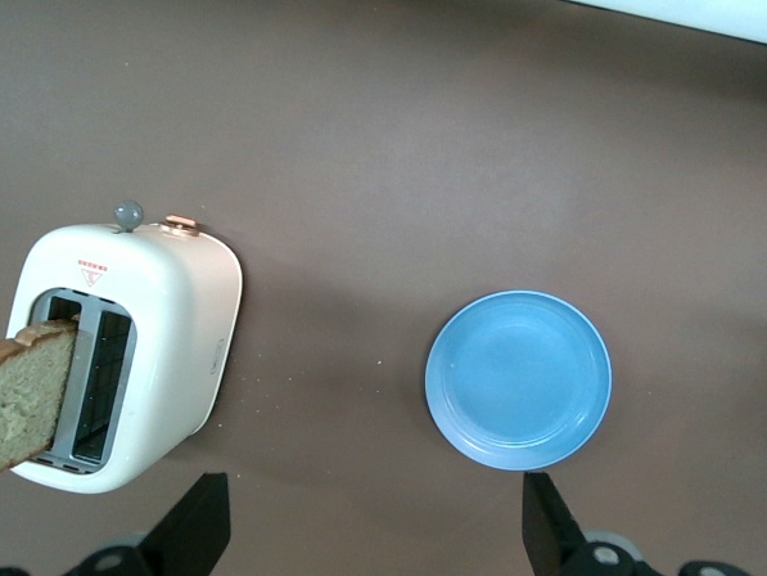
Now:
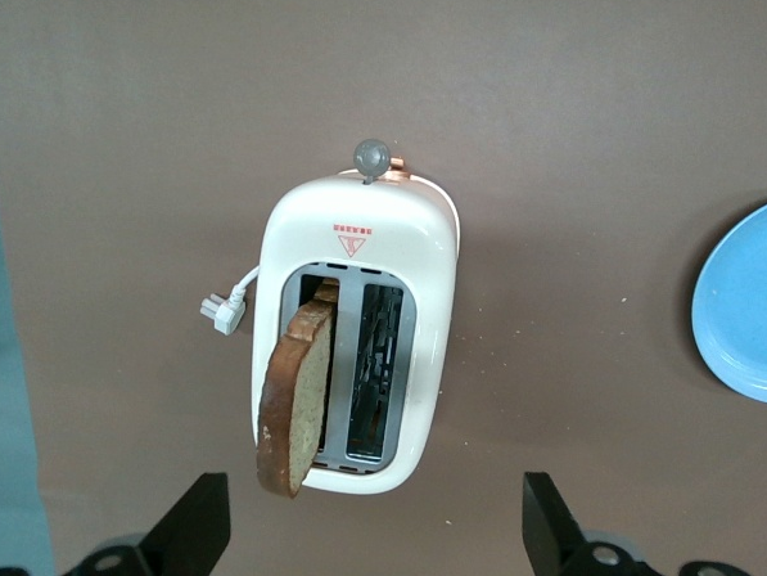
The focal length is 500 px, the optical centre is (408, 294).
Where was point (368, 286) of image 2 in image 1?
[104, 312]
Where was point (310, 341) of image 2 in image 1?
[27, 346]
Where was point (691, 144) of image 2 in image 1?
[437, 243]
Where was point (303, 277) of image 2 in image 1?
[53, 298]
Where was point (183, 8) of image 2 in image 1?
[41, 74]
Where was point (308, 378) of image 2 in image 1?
[22, 377]
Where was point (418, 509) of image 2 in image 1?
hidden
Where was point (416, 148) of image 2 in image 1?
[218, 214]
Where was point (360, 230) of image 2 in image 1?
[98, 267]
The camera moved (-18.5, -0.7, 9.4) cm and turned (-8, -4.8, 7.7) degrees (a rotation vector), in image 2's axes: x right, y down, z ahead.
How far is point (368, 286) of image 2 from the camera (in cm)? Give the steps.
Same point in image 1: (104, 312)
Lens distortion: small
Corrected for the turn = (104, 312) rotated by (8, 4.8, -7.7) degrees = (159, 279)
Disparity in x = 159 - 368 = -209 px
Pixels from centre = 159 - 408 = -249 px
Depth = (focal length · move right - pixels from centre · move ahead) / disparity = (500 · (-18.5) - (-249) · 9.4) / (-209) = (-9250 - (-2340.6)) / (-209) = -6909.4 / (-209) = 33.1 cm
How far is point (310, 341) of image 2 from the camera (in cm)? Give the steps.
Same point in image 1: (27, 346)
Lens distortion: small
Corrected for the turn = (27, 346) rotated by (8, 4.8, -7.7) degrees = (98, 320)
Disparity in x = 98 - 310 = -212 px
Pixels from centre = 98 - 408 = -310 px
Depth = (focal length · move right - pixels from centre · move ahead) / disparity = (500 · (-18.5) - (-310) · 9.4) / (-212) = (-9250 - (-2914)) / (-212) = -6336 / (-212) = 29.9 cm
